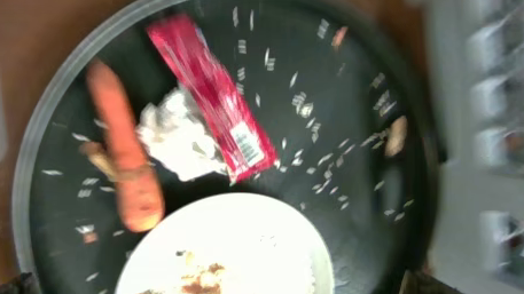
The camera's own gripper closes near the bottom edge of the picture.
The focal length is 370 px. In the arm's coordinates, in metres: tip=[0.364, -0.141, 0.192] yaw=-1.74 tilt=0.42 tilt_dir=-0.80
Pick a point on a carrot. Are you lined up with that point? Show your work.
Carrot: at (137, 182)
Going straight down, the gripper lands at: (157, 175)
Error right in the picture ≈ -0.015 m
Error up in the picture ≈ -0.004 m
Picture right, in the arm's axes = (cos(yaw), sin(yaw)) = (cos(-1.74), sin(-1.74)) = (-0.168, -0.986)
Picture up, in the arm's axes = (-sin(yaw), cos(yaw)) = (0.986, -0.168)
Move = error right * picture right + error up * picture up = -0.015 * (-0.168, -0.986) + (-0.004) * (0.986, -0.168) = (-0.001, 0.015) m
Target = tip + move = (0.364, -0.141) + (-0.001, 0.015) = (0.363, -0.126) m
Distance to move = sqrt((-0.001)^2 + 0.015^2) = 0.015 m
Lined up (within 0.02 m)? 0.015 < 0.02, so yes
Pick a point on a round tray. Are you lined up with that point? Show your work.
Round tray: at (372, 211)
Going straight down, the gripper lands at: (157, 175)
Error right in the picture ≈ 0.202 m
Error up in the picture ≈ -0.045 m
Picture right, in the arm's axes = (cos(yaw), sin(yaw)) = (cos(-1.74), sin(-1.74)) = (-0.168, -0.986)
Picture up, in the arm's axes = (-sin(yaw), cos(yaw)) = (0.986, -0.168)
Move = error right * picture right + error up * picture up = 0.202 * (-0.168, -0.986) + (-0.045) * (0.986, -0.168) = (-0.078, -0.192) m
Target = tip + move = (0.364, -0.141) + (-0.078, -0.192) = (0.286, -0.333) m
Distance to move = sqrt((-0.078)^2 + (-0.192)^2) = 0.207 m
Lined up (within 0.02 m)? 0.207 >= 0.02, so no
